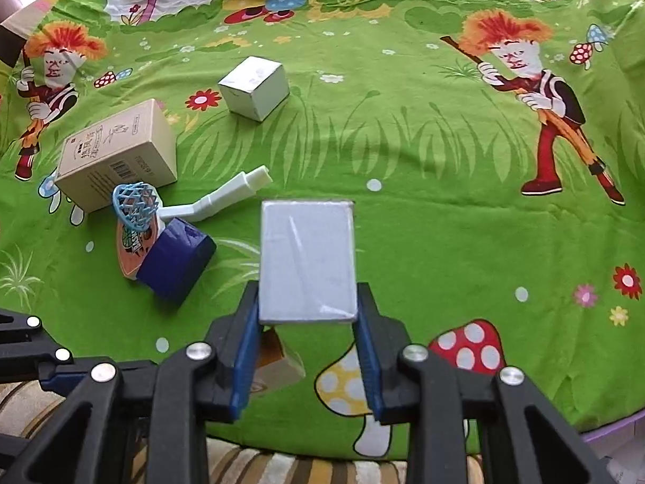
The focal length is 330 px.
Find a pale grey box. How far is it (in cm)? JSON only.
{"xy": [308, 283], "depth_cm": 10.5}
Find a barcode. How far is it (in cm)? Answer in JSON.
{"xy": [120, 167], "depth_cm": 21.3}
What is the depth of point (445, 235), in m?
0.195
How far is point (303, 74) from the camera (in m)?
0.298
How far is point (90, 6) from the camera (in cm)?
35.8
